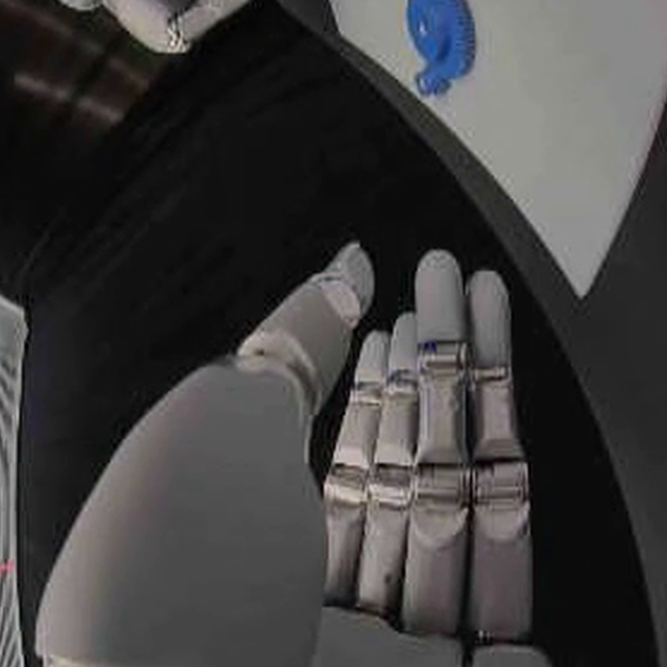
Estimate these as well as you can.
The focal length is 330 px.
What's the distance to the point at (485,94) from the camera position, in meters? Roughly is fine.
about 0.19 meters
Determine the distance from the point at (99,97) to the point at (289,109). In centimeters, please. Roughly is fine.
about 91 centimeters
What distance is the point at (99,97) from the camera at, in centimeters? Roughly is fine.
about 118 centimeters
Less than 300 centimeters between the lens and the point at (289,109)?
yes
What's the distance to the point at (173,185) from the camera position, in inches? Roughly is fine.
about 55 inches
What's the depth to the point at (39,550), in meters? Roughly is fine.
about 0.94 meters
